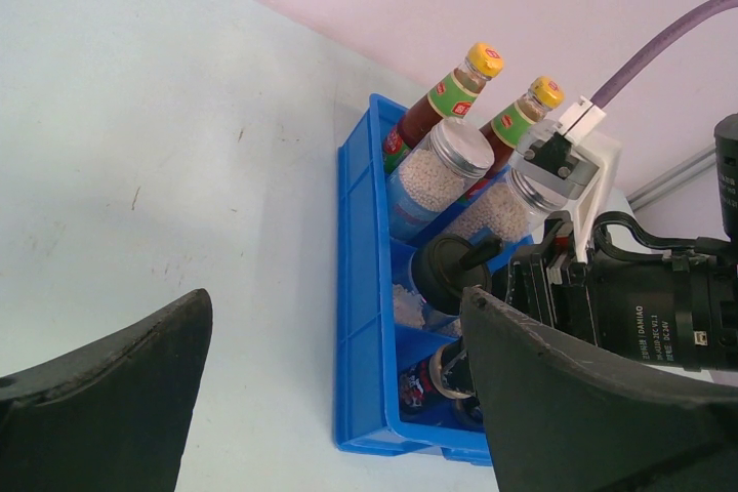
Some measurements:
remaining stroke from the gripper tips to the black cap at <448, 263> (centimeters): 12.2
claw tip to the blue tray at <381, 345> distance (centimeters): 16.8
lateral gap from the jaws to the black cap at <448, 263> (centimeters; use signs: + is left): -8.4
